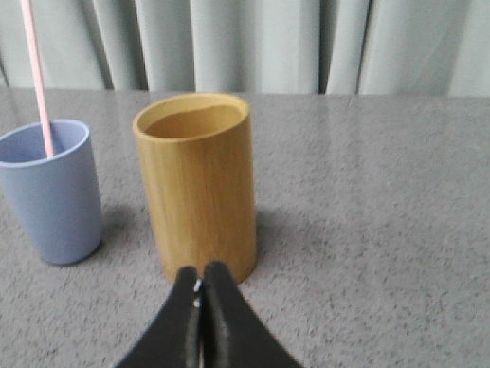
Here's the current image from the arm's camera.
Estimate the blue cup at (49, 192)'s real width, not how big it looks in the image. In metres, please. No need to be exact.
0.07 metres
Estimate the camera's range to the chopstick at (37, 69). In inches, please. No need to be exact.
16 inches
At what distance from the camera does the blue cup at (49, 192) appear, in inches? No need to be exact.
14 inches
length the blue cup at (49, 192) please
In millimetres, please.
122 millimetres
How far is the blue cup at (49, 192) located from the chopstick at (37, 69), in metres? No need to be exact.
0.12 metres
